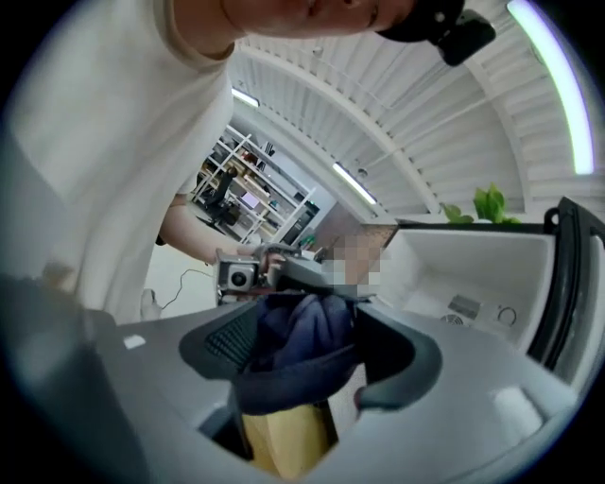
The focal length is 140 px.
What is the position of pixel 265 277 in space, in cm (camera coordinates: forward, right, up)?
(18.5, -5.3, -5.7)

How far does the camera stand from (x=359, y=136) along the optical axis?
1.988 meters

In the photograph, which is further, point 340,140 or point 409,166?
point 340,140

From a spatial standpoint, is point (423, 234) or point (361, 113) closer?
point (423, 234)

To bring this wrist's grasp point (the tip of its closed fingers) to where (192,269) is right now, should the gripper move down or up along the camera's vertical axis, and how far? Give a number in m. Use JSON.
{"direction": "down", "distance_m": 0.308}

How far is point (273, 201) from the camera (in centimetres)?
300.5

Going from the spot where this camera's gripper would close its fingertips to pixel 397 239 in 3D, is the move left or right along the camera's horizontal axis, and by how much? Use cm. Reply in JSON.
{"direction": "right", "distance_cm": 28.4}

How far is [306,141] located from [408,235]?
11.159 ft

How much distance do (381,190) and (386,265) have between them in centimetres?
300.2

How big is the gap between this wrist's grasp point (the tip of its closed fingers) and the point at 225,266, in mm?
98

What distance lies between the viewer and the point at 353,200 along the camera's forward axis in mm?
3620

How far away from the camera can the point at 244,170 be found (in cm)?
273.0

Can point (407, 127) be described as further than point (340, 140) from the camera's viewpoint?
No

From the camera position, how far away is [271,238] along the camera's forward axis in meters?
2.953

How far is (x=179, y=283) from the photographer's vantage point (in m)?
0.986

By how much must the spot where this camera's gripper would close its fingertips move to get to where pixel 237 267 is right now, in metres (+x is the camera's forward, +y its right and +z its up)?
(0.048, -0.070, 0.017)

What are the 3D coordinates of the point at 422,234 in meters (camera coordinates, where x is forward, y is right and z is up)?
(0.303, 0.303, 0.002)

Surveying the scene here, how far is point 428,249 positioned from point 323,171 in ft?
11.571

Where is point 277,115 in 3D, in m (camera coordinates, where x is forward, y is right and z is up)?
(2.755, -0.628, 2.847)

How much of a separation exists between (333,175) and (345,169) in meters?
0.977

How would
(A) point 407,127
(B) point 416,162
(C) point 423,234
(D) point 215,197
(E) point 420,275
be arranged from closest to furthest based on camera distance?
(C) point 423,234 < (E) point 420,275 < (A) point 407,127 < (B) point 416,162 < (D) point 215,197

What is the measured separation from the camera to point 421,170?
169.7cm

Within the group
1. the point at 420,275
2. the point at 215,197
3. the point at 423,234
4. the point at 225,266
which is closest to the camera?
the point at 225,266

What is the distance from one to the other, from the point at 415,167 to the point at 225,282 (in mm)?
2654

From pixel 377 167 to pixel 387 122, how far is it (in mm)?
941

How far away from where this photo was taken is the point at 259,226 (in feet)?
9.328

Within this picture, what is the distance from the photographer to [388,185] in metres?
2.505
